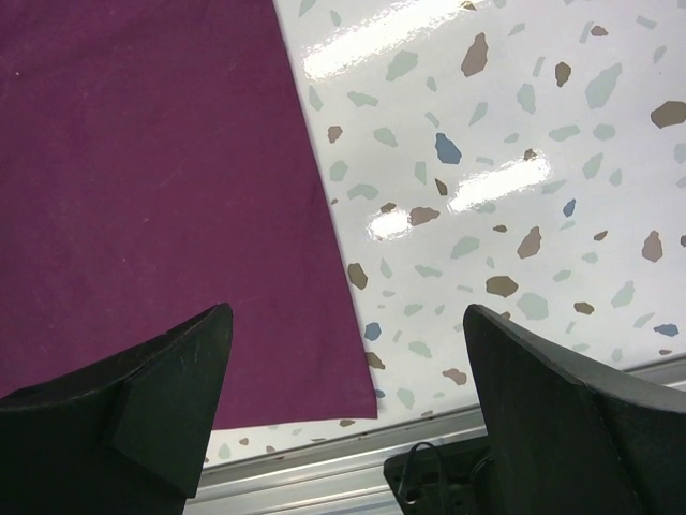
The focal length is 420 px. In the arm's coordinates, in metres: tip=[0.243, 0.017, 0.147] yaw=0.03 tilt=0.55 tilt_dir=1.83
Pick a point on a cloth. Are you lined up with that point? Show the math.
Cloth: pixel (163, 193)
Spot straight below the gripper: (379, 219)
Offset right in the image ≈ -0.150 m
Offset up in the image ≈ 0.015 m
Image right, in the arm's axes = (cos(yaw), sin(yaw)) = (cos(0.03), sin(0.03)) = (1.000, 0.030)
Image up, in the arm's axes = (-sin(yaw), cos(yaw)) = (-0.030, 1.000)
Move = offset right * image right + offset up * image up = -0.150 * (1.000, 0.030) + 0.015 * (-0.030, 1.000) = (-0.150, 0.010) m
New position = tip + move = (0.243, 0.017) + (-0.150, 0.010) = (0.093, 0.027) m
Distance to move = sqrt((-0.150)^2 + 0.010^2) = 0.150 m
Lined up (within 0.02 m)? 0.150 >= 0.02, so no
